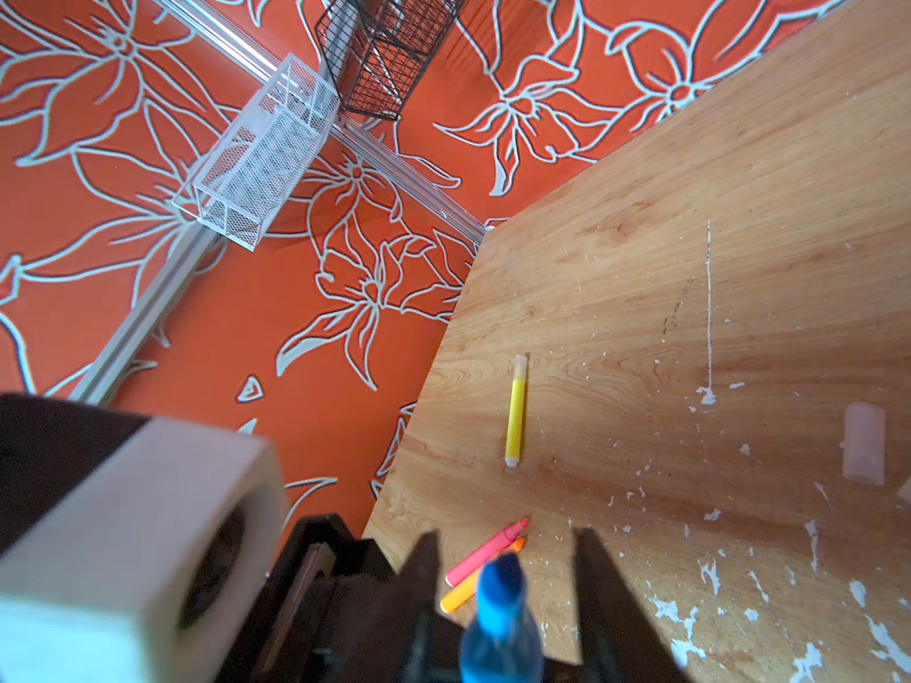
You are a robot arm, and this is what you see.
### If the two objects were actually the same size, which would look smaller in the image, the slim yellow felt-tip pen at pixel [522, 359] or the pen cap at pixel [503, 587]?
the slim yellow felt-tip pen

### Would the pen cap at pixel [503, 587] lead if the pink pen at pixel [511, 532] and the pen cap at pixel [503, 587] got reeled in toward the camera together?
yes

